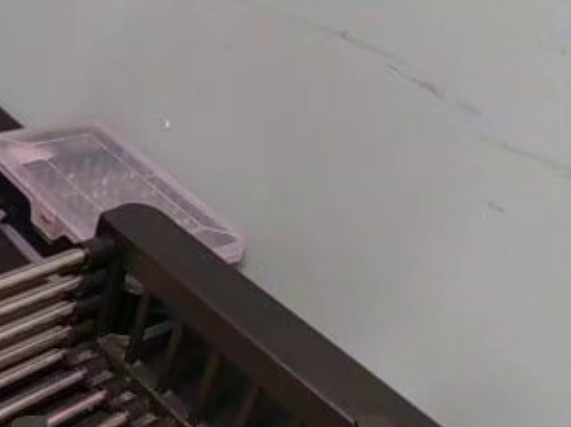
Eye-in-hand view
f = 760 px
Input: How far does the spot at (62,211) lie from the point of view of this shot (millimeters)? Leave out the unit.
Output: 407
Input: Estimate depth: the spot at (501,336). Measure in millimeters. Leave out the unit.
Output: 362
Input: Work out how far the spot at (269,48) is from the camera's viewpoint. Measure in millimeters. Leave out the unit.
Output: 408
Input: the spot at (391,349) further than 650mm from cam
True or false?
Output: false
Input: Looking at this photo, would you say the spot at (535,270) is nearer to the camera than the spot at (102,75)? True or false?
Output: true
Input: What distance is the spot at (372,385) from the camera at (millimeters)? Leave out the unit.
Output: 306
Input: Determine the distance from the spot at (391,349) to the spot at (269,48). Measure in millimeters. Leave out the unit.
Output: 171
